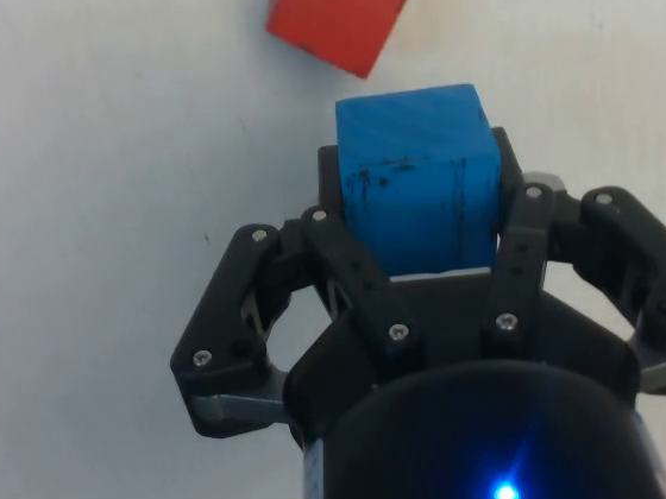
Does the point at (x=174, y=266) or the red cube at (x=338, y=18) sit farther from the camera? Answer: The point at (x=174, y=266), I'd say.
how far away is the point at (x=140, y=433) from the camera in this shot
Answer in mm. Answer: Looks like 488 mm.
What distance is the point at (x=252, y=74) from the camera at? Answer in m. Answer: Roughly 0.364 m.
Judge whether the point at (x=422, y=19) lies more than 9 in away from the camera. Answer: yes
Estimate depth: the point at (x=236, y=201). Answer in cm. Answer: 40.0 cm, roughly.
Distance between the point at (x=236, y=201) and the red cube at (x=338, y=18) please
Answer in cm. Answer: I'd say 13.4 cm.
